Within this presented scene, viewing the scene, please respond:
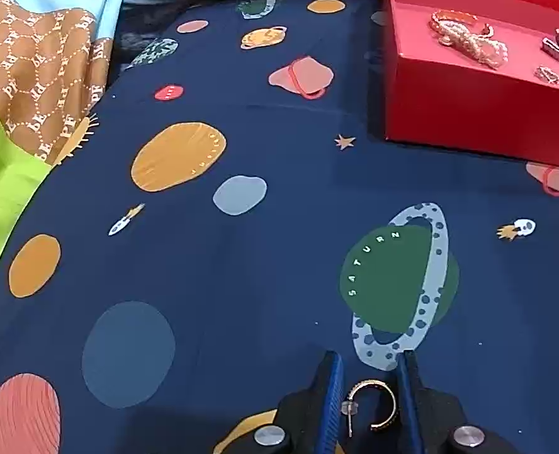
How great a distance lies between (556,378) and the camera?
0.354 feet

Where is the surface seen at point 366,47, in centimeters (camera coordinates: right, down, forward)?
(5.8, -13.5, 26.1)

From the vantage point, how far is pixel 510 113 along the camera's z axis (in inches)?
6.15

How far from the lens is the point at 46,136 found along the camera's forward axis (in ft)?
0.872

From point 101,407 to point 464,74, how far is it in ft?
0.651

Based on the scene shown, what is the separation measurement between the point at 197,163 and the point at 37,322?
109mm

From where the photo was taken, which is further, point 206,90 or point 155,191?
point 206,90

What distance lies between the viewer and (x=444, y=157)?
0.180m

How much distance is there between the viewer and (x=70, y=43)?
0.280 metres

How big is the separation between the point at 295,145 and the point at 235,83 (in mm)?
79

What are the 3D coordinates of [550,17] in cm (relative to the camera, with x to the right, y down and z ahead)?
(26.0, -22.8, 28.4)

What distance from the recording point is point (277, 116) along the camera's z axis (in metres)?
0.211

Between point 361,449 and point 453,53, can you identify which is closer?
point 361,449

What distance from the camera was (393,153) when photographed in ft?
0.605

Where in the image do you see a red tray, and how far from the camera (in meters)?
[526, 130], 0.161 meters

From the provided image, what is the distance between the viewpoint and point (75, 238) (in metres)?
0.171

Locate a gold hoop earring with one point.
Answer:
(373,405)

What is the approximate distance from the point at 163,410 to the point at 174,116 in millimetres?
165

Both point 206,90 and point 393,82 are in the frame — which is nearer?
point 393,82
